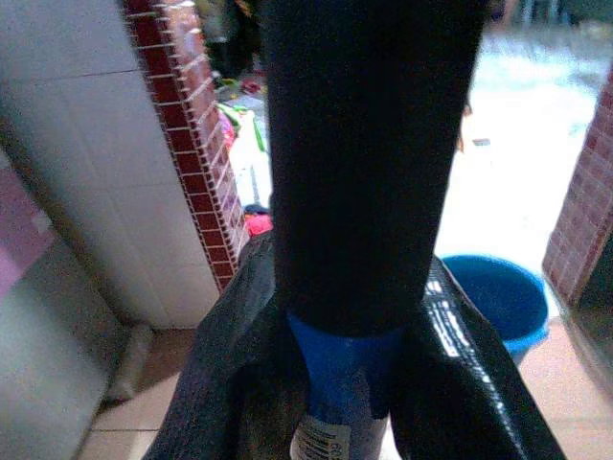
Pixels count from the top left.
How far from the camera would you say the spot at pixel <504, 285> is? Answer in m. about 0.905 m
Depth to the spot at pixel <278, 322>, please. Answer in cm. about 6.2 cm
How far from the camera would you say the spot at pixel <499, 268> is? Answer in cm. about 90.2 cm
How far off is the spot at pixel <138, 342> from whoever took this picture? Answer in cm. about 104.5 cm
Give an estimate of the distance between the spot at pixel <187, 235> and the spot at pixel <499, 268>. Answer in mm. about 736 mm
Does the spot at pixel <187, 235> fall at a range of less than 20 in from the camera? no
